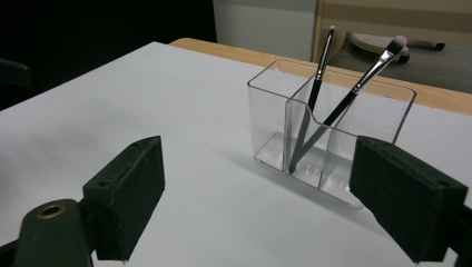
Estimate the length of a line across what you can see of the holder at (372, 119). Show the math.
Actual size ≈ 11.4 cm
Edges: (290, 176), (340, 74)
Apparent size = √((340 - 290)² + (176 - 74)²) = 114 px
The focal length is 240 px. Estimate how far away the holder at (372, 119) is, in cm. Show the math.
Depth = focal length × actual size / apparent size = 240 × 11.4 / 114 = 24.0 cm
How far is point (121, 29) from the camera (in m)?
1.307
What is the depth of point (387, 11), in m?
1.171
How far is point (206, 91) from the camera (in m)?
0.418
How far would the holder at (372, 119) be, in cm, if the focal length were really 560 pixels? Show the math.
Depth = focal length × actual size / apparent size = 560 × 11.4 / 114 = 56.0 cm
